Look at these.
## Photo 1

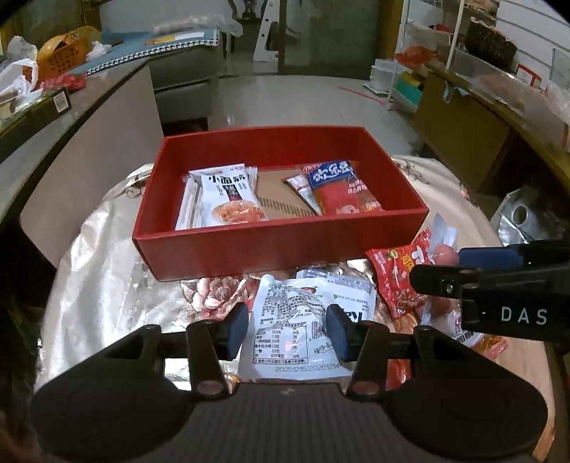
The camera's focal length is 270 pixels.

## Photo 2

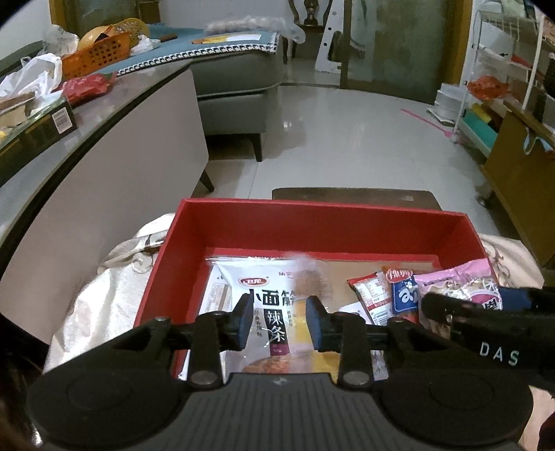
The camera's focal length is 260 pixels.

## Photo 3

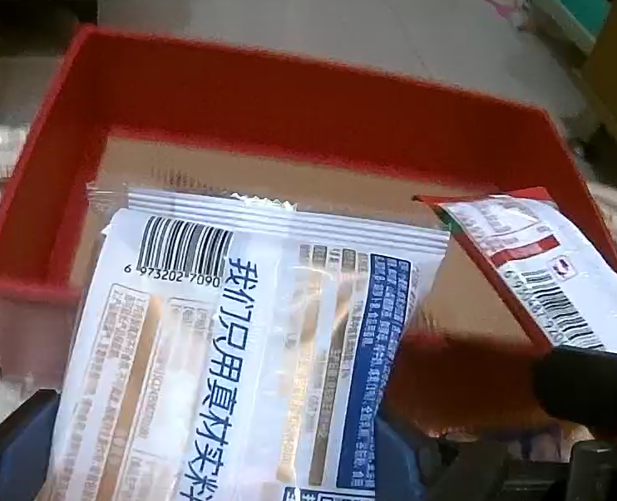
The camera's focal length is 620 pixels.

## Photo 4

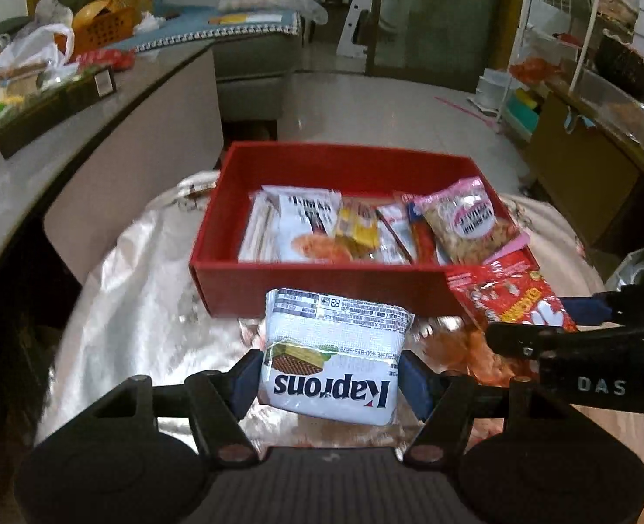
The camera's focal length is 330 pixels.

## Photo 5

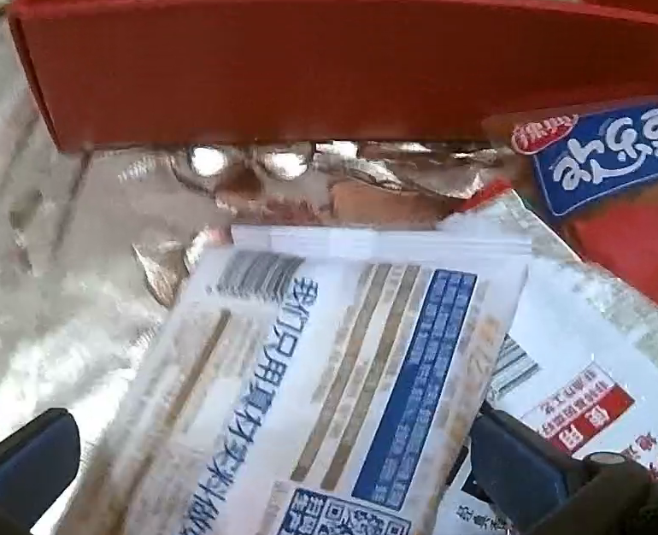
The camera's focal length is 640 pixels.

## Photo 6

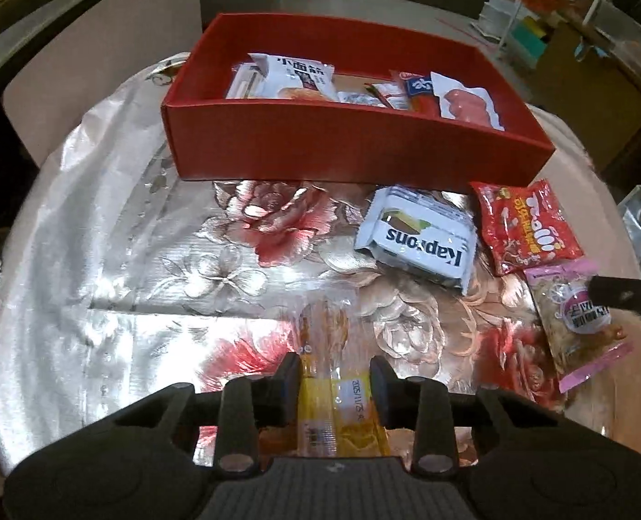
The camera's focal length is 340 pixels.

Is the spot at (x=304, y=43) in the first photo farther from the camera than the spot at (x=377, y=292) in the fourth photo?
Yes
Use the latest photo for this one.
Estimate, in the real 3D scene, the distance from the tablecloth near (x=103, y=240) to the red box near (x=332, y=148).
17.0 cm
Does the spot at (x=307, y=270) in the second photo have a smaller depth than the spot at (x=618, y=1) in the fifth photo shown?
Yes
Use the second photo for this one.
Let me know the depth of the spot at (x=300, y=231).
24.1 cm
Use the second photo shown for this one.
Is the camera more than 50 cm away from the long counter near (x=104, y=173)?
No
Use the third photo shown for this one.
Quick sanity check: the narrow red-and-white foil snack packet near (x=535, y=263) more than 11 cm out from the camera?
Yes
